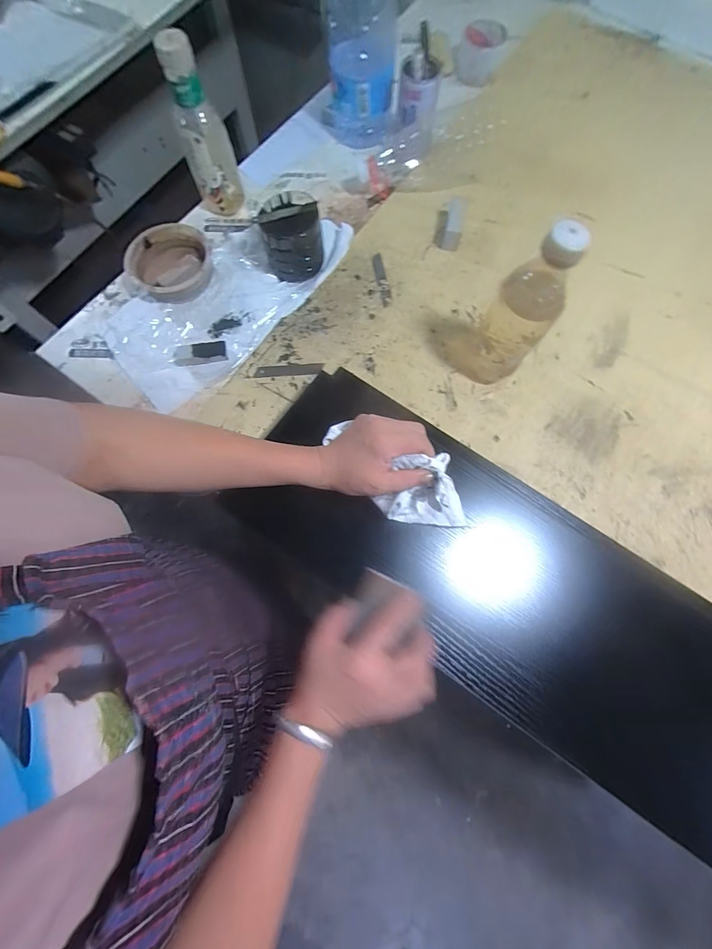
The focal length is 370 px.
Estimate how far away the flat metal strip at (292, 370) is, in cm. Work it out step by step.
Endpoints: (254, 372), (322, 369)
Actual span ≈ 10.0 cm
Span in the image = √((322 − 254)² + (372 − 369)²) = 68 px
Depth = focal length × actual span ÷ span in the image = 370 × 10.0 ÷ 68 = 54.4 cm
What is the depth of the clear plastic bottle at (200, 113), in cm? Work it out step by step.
Endpoints: (168, 28), (230, 217)
Actual span ≈ 29.8 cm
Span in the image = √((230 − 168)² + (217 − 28)²) = 199 px
Depth = focal length × actual span ÷ span in the image = 370 × 29.8 ÷ 199 = 55.4 cm
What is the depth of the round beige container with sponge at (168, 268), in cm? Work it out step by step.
Endpoints: (123, 264), (213, 264)
Actual span ≈ 14.1 cm
Span in the image = 213 − 123 = 90 px
Depth = focal length × actual span ÷ span in the image = 370 × 14.1 ÷ 90 = 58.0 cm
